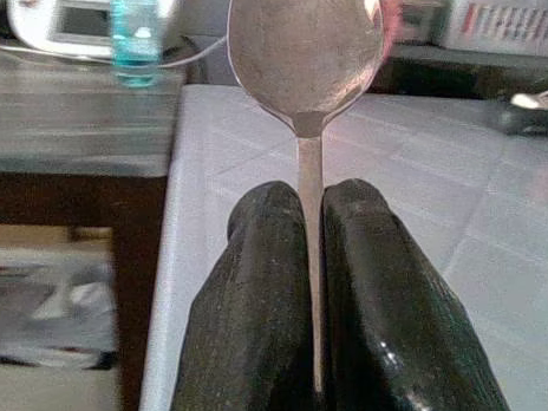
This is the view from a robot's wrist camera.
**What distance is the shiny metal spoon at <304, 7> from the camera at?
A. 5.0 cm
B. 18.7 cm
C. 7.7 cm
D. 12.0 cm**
D.

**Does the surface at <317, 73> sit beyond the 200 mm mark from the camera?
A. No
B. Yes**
A.

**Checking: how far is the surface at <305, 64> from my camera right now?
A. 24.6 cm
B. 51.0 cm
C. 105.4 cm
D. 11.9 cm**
D.

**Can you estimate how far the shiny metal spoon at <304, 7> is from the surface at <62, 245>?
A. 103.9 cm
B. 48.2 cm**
A.

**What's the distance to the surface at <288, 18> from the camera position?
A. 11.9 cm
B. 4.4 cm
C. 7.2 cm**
A.

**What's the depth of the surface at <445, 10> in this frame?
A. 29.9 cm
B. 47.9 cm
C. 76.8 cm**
C.

